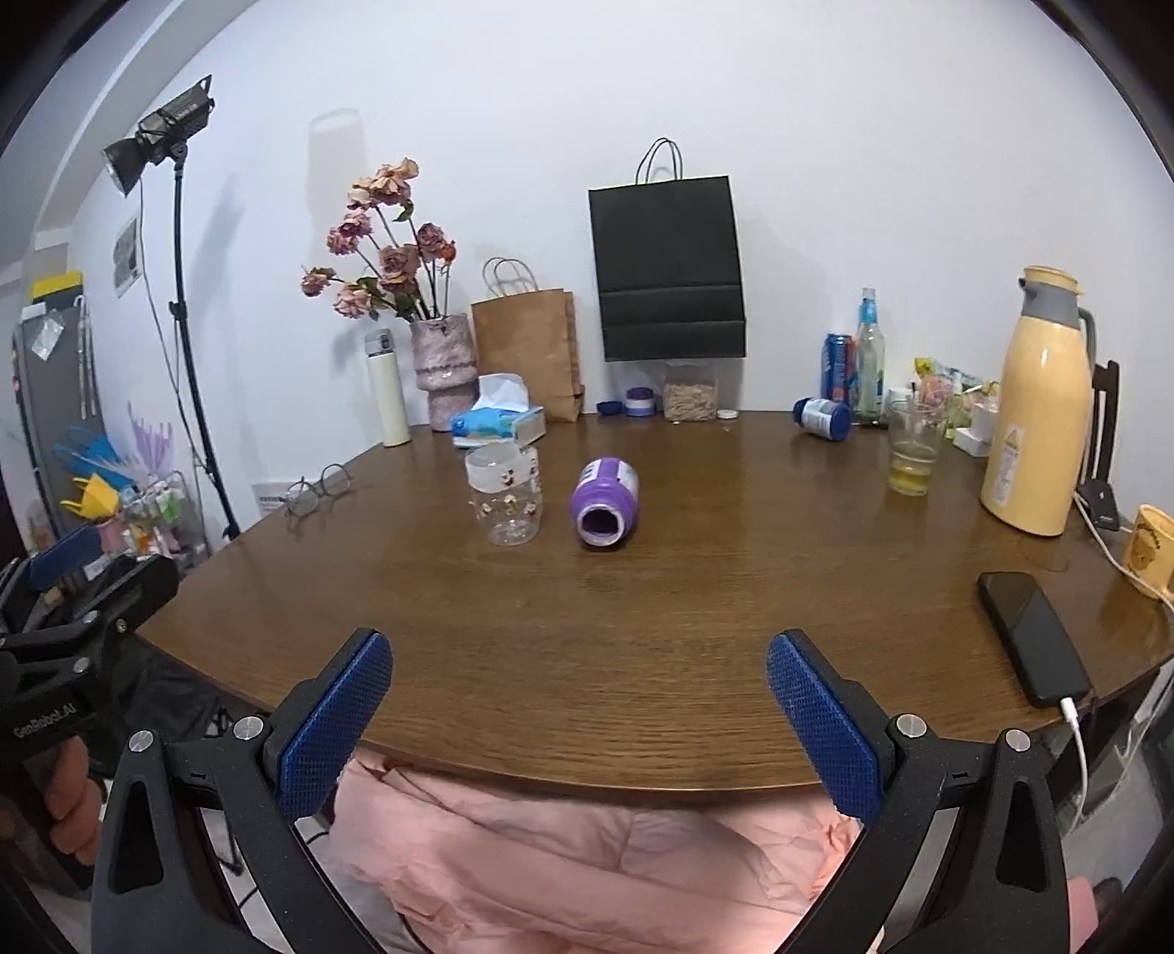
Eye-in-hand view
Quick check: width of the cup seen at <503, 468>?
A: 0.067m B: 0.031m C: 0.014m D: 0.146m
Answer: A
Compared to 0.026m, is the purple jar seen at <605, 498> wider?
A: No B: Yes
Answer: B
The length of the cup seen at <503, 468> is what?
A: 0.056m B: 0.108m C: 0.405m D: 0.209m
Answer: B
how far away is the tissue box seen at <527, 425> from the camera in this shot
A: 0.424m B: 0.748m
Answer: B
